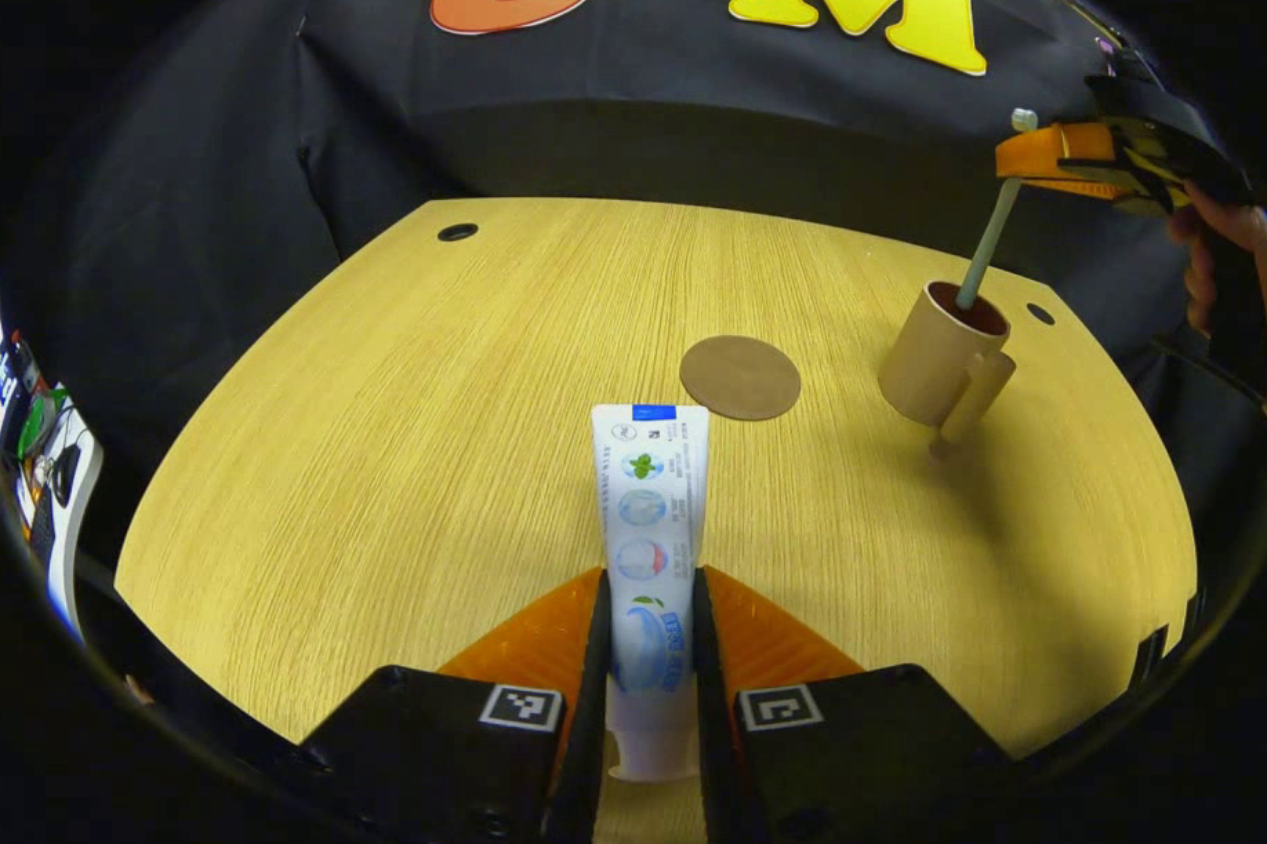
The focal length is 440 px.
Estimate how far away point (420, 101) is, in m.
0.403
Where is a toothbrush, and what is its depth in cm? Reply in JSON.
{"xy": [987, 253], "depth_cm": 21.2}
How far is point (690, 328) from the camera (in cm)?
34.8
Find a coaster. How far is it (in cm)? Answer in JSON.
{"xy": [739, 378], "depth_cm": 31.0}
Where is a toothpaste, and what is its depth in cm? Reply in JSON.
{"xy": [652, 513], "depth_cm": 13.4}
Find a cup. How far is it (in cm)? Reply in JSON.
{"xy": [936, 355], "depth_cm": 25.7}
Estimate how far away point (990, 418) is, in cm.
29.8
